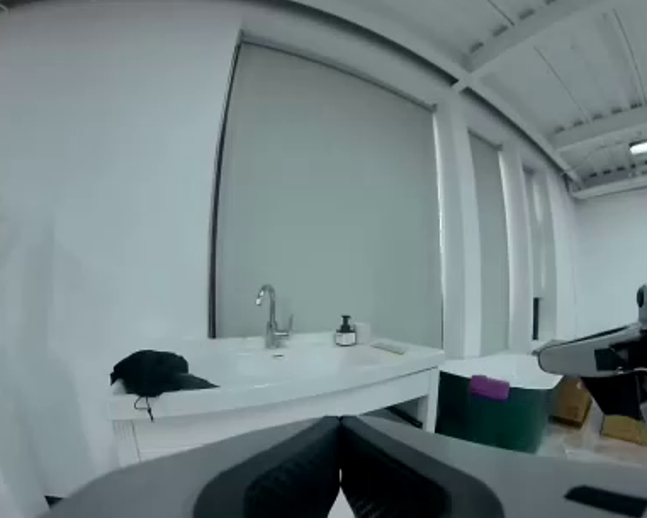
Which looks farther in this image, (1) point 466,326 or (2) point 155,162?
(1) point 466,326

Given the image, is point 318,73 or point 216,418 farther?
point 318,73

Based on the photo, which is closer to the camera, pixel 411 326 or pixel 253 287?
pixel 253 287

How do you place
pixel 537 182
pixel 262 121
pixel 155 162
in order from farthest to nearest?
pixel 537 182, pixel 262 121, pixel 155 162

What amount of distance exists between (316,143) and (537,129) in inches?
111.23

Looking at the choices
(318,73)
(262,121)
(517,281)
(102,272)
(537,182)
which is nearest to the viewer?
(102,272)

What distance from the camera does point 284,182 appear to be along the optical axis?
4.378 feet

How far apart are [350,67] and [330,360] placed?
194.9 cm

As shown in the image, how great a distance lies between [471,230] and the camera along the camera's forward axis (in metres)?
1.74

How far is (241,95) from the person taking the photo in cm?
131.2

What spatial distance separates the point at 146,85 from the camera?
3.174 feet

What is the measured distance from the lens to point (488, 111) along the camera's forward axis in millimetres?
2095

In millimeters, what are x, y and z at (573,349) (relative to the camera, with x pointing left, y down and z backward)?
(-213, 71, -155)

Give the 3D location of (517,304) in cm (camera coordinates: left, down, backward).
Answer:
(-192.2, 41.4, -213.2)

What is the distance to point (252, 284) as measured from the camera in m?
1.19

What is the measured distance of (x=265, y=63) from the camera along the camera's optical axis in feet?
4.59

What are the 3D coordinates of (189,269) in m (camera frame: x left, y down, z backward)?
(0.534, 0.032, -0.963)

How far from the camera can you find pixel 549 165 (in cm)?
260.4

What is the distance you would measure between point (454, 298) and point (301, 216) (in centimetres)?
120.3

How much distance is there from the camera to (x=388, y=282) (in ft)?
5.00

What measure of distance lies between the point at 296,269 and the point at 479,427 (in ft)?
3.79

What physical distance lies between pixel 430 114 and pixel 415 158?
1.916 ft

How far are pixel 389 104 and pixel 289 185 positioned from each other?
1.11 m
